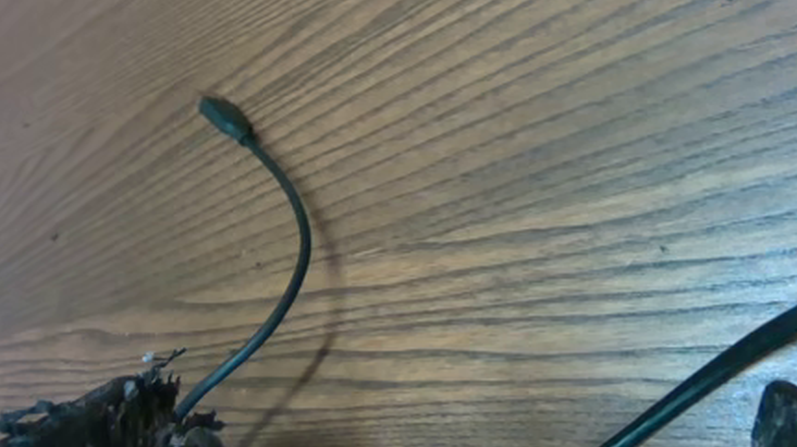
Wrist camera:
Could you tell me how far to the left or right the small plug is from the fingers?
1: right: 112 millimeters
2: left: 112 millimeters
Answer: 2: left: 112 millimeters
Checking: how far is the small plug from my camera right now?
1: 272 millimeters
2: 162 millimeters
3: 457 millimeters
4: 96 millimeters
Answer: 1: 272 millimeters
